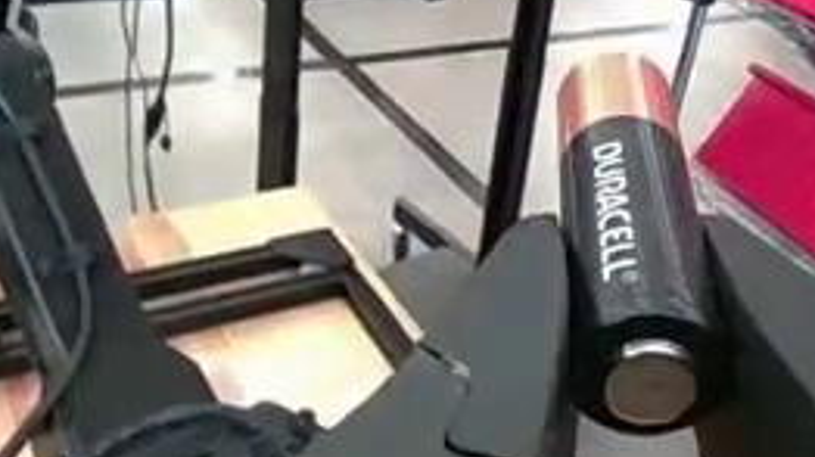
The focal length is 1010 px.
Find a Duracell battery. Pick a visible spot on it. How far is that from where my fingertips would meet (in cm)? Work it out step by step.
Where the fingertips would meet: pixel (635, 260), depth ≈ 10.9 cm
Duracell battery: pixel (645, 312), depth ≈ 8.6 cm
Forward = object depth - fingertip depth = 8.6 - 10.9 = -2.3 cm
Right of the fingertips ≈ -0.1 cm
Down from the fingertips ≈ 0.0 cm
Distance = sqrt(forward^2 + right^2 + down^2) = sqrt((-2.3)^2 + (-0.1)^2 + 0.0^2) = 2.3 cm
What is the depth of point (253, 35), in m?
3.21
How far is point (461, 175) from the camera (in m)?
2.55
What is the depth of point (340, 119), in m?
2.81
